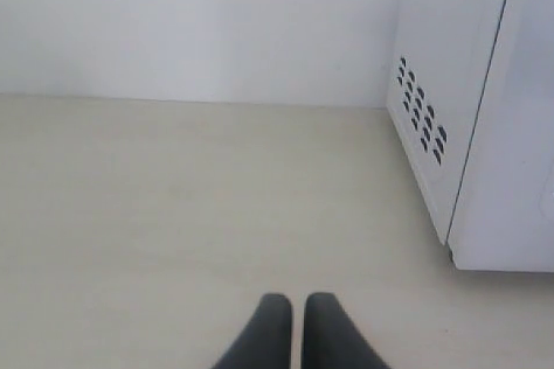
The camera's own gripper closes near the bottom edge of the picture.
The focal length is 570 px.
the side vents at pixel (423, 109) approach-axis distance ahead of gripper = 39 centimeters.
the side vents at pixel (423, 109) sideways distance from gripper = 10 centimeters to the right.
